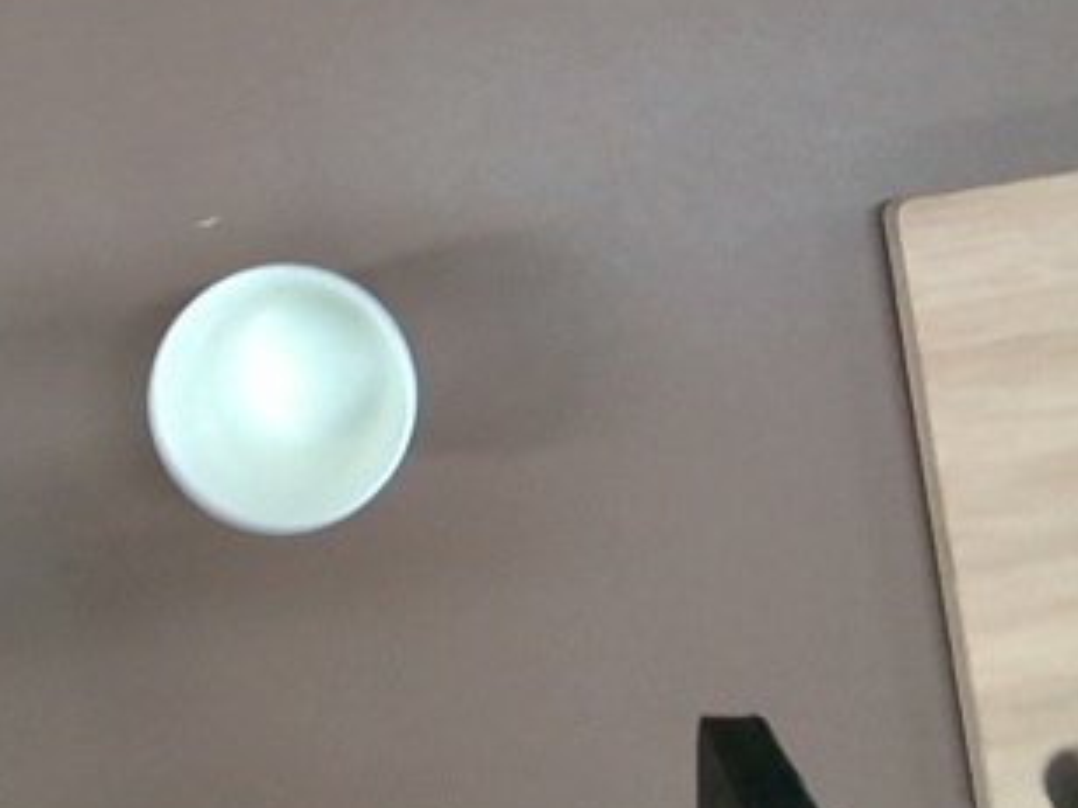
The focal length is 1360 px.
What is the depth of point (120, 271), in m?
0.475
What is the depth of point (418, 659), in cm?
47.1
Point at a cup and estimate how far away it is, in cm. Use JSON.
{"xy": [281, 400], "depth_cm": 41.2}
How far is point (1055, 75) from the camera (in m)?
0.455
